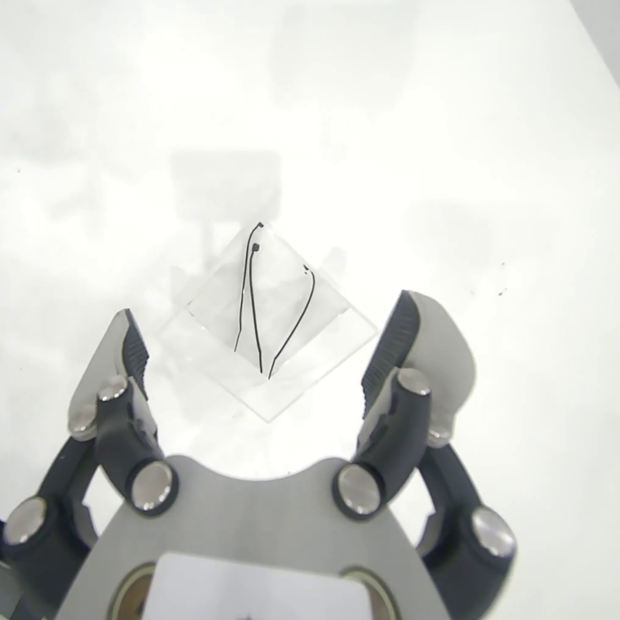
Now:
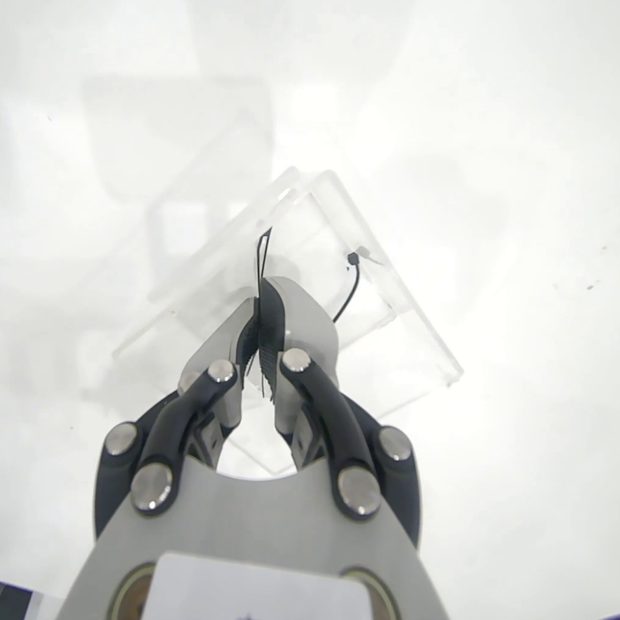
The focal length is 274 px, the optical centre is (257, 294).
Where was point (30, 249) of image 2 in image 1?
[111, 262]
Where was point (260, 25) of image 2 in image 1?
[253, 137]
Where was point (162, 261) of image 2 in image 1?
[191, 271]
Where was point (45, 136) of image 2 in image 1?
[130, 197]
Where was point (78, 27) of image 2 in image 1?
[154, 141]
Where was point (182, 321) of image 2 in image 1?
[202, 313]
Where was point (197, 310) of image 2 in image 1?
[212, 305]
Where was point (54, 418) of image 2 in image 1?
hidden
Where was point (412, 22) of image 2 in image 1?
[341, 132]
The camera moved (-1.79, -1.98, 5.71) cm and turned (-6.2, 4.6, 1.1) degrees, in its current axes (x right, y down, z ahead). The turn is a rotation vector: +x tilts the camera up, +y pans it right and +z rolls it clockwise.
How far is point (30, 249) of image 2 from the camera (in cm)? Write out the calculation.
Match in image 1: (111, 262)
Lens distortion: small
Without the rotation = (111, 262) rotated by (6.2, -4.6, -1.1) degrees = (77, 232)
Parallax in x = 77 − 30 = 47 px
Pixels from centre = 77 − 257 = -180 px
Depth = (focal length × move right − pixels from centre × move ahead) ÷ parallax = (274 × (-1.79) − (-180) × 5.71) ÷ 47 = (-490.46 − (-1027.8)) ÷ 47 = 537.34 ÷ 47 = 11.4 cm
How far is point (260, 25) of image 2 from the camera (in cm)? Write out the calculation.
Match in image 1: (253, 137)
Lens distortion: small
Without the rotation = (253, 137) rotated by (6.2, -4.6, -1.1) degrees = (226, 94)
Parallax in y = 94 − 25 = 69 px
Pixels from centre = 94 − 294 = -200 px
Depth = (focal length × move down − pixels from centre × move ahead) ÷ parallax = (274 × (-1.98) − (-200) × 5.71) ÷ 69 = (-542.52 − (-1142)) ÷ 69 = 599.48 ÷ 69 = 8.7 cm
